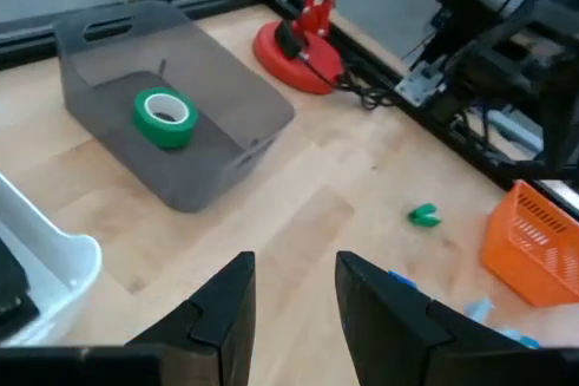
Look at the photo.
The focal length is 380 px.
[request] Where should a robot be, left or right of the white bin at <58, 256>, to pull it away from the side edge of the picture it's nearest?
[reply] Right.
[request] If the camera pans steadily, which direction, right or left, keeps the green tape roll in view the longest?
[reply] Left.
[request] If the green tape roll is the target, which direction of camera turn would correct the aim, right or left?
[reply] Left.
